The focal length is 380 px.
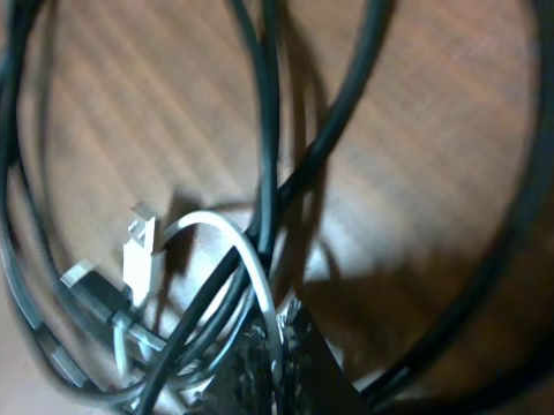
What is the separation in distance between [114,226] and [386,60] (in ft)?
0.348

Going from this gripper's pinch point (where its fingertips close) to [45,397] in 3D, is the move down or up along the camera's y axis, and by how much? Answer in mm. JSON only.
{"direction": "down", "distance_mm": 49}

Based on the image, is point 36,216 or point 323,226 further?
point 36,216

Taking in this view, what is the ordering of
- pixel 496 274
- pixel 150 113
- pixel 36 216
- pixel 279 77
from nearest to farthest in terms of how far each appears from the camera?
pixel 496 274 → pixel 279 77 → pixel 150 113 → pixel 36 216

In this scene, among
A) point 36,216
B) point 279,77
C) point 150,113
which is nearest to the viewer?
point 279,77

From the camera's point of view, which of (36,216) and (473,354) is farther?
(36,216)

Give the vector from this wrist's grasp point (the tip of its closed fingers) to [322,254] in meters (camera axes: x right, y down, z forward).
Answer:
(0.014, -0.022, 0.007)

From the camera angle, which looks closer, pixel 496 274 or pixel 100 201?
pixel 496 274

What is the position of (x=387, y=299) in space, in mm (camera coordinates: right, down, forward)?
(28, 23, 95)

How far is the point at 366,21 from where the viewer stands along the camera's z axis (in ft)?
0.304

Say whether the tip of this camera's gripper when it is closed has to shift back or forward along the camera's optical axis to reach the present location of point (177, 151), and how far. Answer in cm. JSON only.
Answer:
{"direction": "forward", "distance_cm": 2.7}

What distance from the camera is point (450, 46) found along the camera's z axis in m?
0.085

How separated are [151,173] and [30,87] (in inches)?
3.03

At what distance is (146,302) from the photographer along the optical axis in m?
0.124

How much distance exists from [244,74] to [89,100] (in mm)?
68

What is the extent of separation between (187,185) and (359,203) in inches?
2.20

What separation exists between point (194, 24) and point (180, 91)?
0.021 m

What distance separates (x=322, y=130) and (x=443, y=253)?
42 mm

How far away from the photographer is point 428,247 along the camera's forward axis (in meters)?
0.090

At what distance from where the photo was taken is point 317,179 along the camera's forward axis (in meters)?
0.101

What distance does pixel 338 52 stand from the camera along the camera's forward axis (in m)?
0.097

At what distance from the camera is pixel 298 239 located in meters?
0.105

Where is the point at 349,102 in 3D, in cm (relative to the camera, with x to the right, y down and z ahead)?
(1.8, -2.7, 9.5)

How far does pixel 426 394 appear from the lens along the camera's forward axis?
0.092 meters

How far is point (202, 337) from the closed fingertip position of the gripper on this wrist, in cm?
2.2

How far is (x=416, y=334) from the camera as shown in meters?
0.092

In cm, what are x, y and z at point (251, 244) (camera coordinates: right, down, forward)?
(-0.7, 1.0, 9.9)
